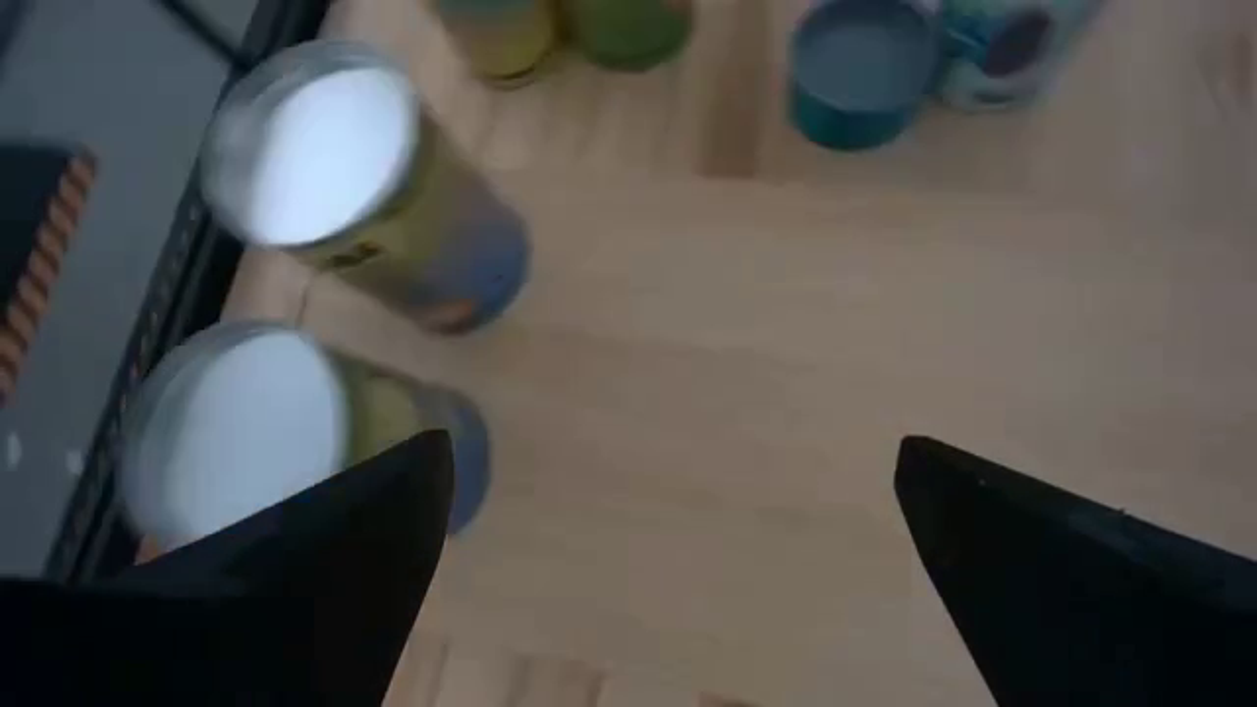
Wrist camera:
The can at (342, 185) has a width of 57 mm.
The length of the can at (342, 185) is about 115 mm.
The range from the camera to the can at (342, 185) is 180 mm.
